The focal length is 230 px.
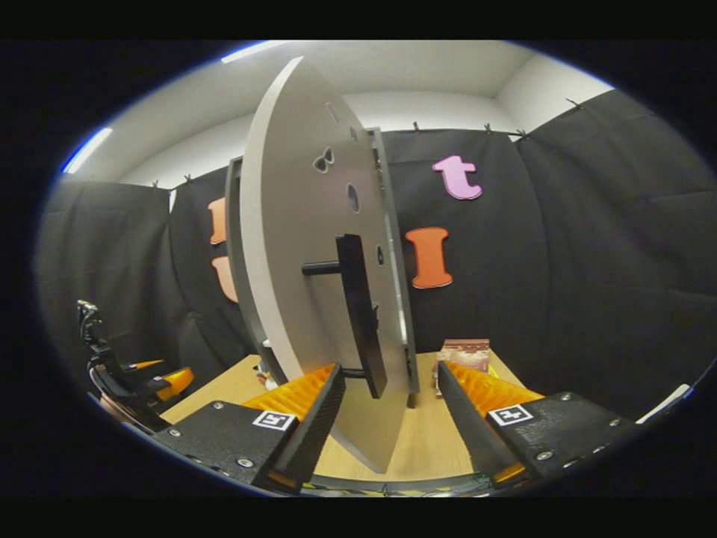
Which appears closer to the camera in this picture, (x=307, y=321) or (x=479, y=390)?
(x=479, y=390)

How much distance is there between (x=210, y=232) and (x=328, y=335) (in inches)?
38.15

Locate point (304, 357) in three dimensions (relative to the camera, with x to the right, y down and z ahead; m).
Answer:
(-0.036, 0.063, 0.133)

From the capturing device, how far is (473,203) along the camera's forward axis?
73.3 centimetres

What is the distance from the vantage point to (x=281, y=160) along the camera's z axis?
130 mm

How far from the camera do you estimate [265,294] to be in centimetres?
12.1

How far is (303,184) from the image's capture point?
16.0cm

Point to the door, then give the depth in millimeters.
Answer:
[292, 261], 141 millimeters

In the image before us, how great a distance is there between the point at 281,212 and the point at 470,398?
0.529ft

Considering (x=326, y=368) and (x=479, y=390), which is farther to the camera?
(x=326, y=368)

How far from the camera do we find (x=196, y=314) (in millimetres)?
835

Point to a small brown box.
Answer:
[464,353]

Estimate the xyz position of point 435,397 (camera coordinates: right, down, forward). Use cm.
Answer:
(22.3, 43.6, 54.2)

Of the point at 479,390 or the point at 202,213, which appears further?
the point at 202,213

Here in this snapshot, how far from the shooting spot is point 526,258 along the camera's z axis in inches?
27.10

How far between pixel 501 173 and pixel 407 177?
391 millimetres

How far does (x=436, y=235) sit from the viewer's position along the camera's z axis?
2.580ft

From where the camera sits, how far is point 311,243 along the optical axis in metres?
0.166

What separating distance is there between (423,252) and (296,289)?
2.383 ft
